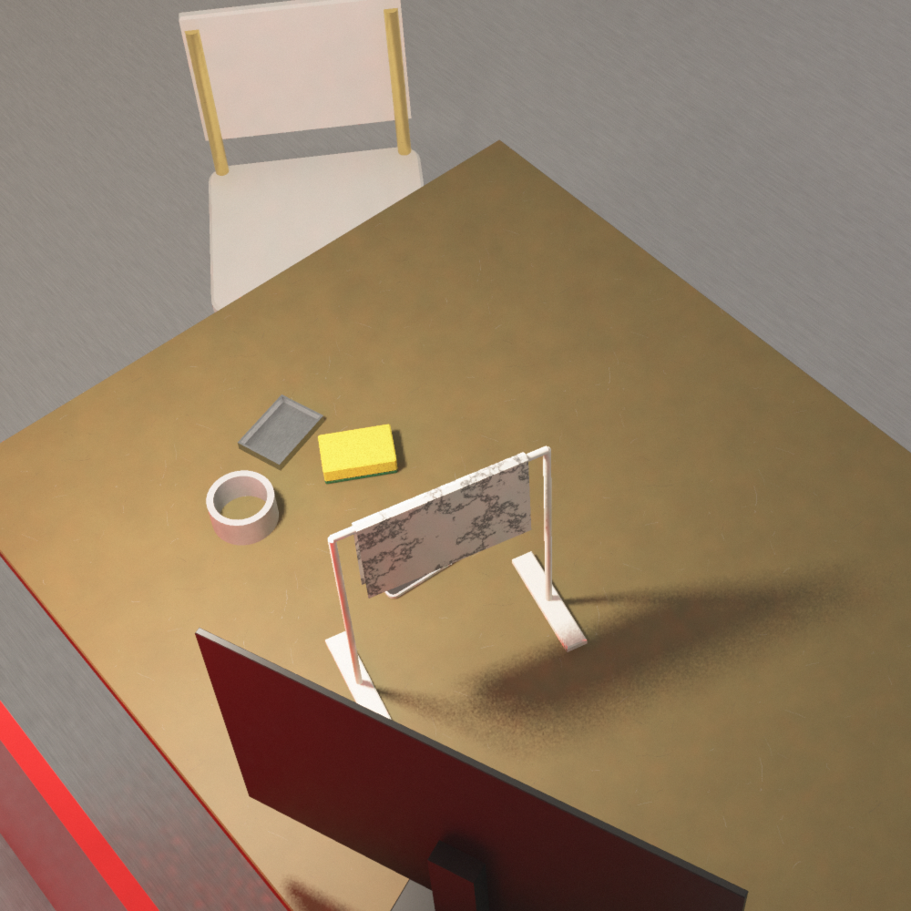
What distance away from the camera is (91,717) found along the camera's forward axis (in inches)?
125.59

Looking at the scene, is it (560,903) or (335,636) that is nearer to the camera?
(560,903)

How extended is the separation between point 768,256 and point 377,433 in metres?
1.73

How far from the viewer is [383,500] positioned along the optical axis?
2355 millimetres

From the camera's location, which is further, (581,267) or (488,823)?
(581,267)

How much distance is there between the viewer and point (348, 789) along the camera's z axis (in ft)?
5.79

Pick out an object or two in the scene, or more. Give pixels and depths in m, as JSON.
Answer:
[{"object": "sponge", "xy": [357, 454], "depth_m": 2.369}]

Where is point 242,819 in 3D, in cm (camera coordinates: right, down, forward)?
(-26.5, 45.3, 206.6)

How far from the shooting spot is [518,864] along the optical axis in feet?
5.50

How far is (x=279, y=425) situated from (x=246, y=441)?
0.178 feet

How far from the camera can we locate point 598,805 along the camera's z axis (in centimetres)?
205.3

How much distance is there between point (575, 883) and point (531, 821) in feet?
0.34

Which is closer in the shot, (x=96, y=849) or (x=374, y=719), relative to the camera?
(x=96, y=849)

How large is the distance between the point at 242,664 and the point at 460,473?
775 mm

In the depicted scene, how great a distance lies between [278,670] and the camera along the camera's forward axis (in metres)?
1.63

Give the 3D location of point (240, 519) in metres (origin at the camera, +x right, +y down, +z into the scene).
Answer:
(-0.296, 0.089, 2.288)

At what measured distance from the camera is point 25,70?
14.408 feet

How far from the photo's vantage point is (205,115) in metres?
3.30
